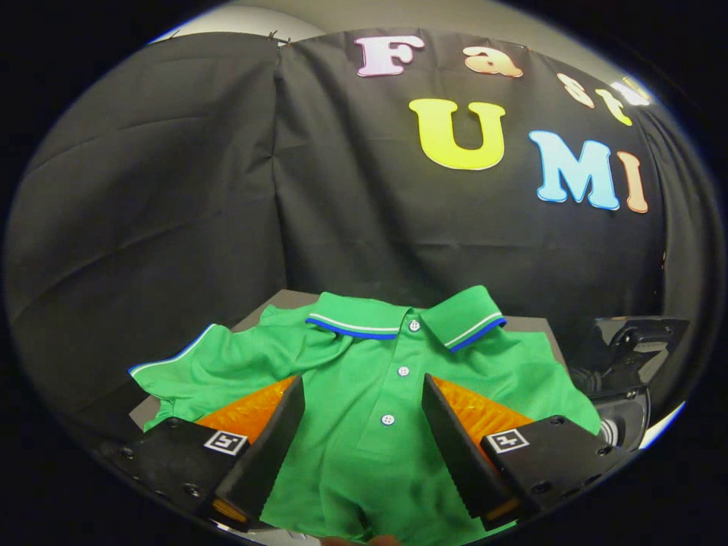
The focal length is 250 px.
camera to the point at <315, 332> distance pls
Give it in cm. No need to be exact.
Approx. 22cm
is the point at <343, 186> more distant from the lens than the dark tabletop seen at <289, 297>
Yes
Tell me the distance between the camera and the point at <503, 278>. Give it in cm. No need to be exact.
Approx. 74cm
Estimate depth: the point at <569, 348>. Give it in cm. No need to be exact.
Approx. 73cm
Calculate the distance from the point at <343, 186> to the dark tabletop seen at <289, 297>. Give it in cm. No need to be exact.
Approx. 51cm
Depth of the point at <521, 376> from the viewer? Give it in cm. No need to be exact.
Approx. 16cm
Could you estimate how far the point at <205, 161> is from the camera? Give it in cm. No need to be exact.
Approx. 50cm
Work out how far the point at <400, 412> is from the camera's viewpoint. Give it in cm. No need to be exact.
Approx. 15cm
